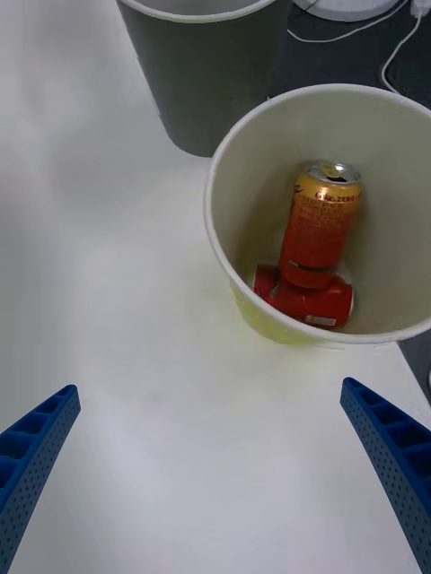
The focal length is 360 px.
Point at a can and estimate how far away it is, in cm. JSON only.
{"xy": [323, 208], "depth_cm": 33.2}
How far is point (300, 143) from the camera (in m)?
0.33
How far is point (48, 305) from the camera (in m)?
0.49
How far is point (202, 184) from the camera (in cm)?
55.4
